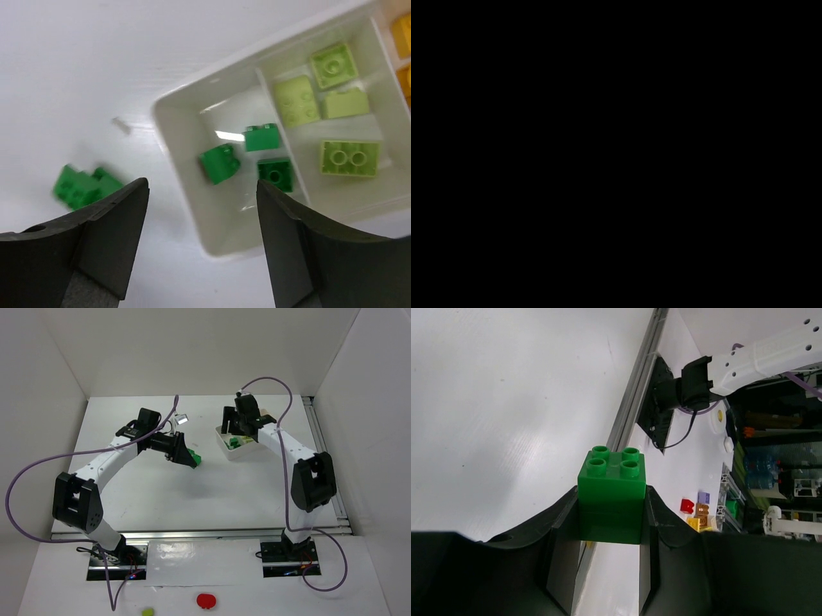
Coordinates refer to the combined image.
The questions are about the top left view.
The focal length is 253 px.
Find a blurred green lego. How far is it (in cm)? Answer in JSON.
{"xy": [83, 186], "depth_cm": 26.5}
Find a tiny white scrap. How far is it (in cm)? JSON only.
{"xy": [121, 125], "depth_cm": 30.7}
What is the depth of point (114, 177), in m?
0.315
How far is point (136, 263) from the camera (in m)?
0.319
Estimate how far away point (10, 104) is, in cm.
34.5
